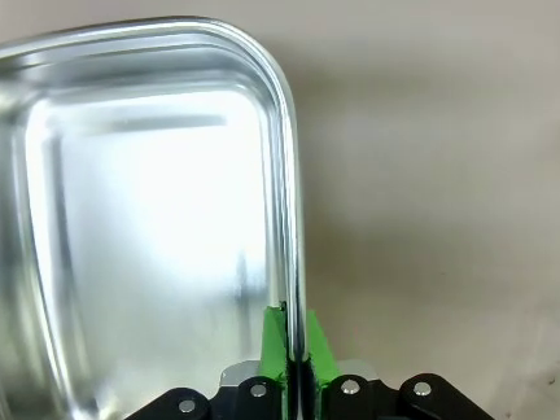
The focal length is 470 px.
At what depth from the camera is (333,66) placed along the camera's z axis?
0.555 feet

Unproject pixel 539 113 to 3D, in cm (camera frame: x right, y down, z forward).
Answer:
(10.4, -3.8, 16.6)

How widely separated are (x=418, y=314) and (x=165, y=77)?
5.36 inches

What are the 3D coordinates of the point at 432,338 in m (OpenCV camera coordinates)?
(0.063, 0.054, 0.184)

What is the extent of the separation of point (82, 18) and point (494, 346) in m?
0.223

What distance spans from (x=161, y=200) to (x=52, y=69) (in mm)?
67

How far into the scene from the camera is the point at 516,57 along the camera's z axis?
0.535 ft

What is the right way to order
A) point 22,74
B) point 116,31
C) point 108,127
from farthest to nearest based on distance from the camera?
point 108,127
point 22,74
point 116,31

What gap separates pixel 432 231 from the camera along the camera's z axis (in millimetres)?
177

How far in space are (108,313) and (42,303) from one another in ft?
0.106

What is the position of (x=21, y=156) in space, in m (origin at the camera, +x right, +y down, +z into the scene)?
(-0.110, -0.022, 0.178)

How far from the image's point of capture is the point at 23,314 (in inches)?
7.18

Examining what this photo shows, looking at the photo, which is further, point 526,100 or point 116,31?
point 526,100

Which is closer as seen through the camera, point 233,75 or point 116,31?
point 116,31

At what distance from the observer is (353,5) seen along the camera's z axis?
0.540 feet

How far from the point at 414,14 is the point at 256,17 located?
0.061 meters

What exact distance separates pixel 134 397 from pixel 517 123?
0.203m

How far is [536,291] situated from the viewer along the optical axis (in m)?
0.177

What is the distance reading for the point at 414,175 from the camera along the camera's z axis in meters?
0.174

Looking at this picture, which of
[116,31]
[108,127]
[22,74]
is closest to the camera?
[116,31]

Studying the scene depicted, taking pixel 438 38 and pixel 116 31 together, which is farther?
pixel 438 38

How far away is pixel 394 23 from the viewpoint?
0.165 metres

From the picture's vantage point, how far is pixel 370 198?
0.176 meters
